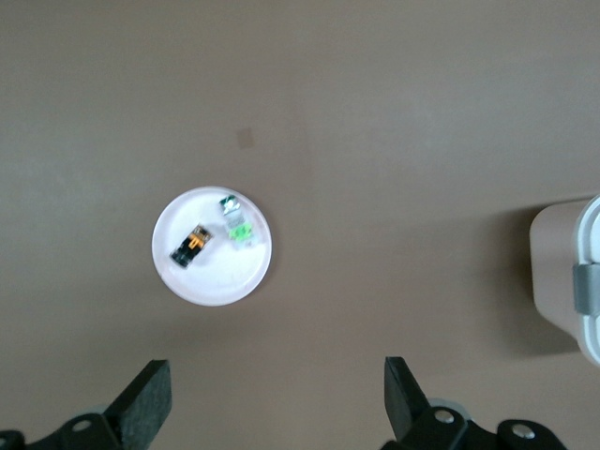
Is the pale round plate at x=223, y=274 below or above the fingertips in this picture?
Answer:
Above
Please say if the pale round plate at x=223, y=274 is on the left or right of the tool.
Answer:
Left
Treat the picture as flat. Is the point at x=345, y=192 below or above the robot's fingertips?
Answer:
Above
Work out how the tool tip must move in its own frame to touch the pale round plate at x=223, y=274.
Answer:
Left by 11.9 centimeters, then down by 4.8 centimeters, then forward by 42.1 centimeters
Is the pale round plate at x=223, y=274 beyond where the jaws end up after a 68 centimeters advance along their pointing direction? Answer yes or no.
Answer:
No
